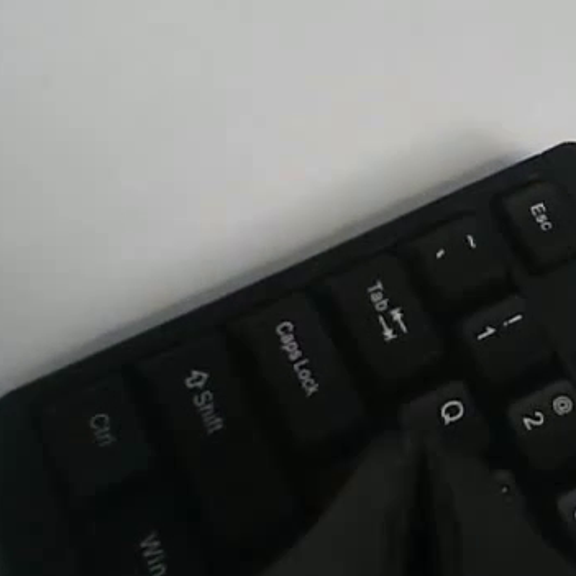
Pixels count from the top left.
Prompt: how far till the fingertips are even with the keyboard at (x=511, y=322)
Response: Estimated 4.7 centimetres.

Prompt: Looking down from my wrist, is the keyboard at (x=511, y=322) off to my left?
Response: no

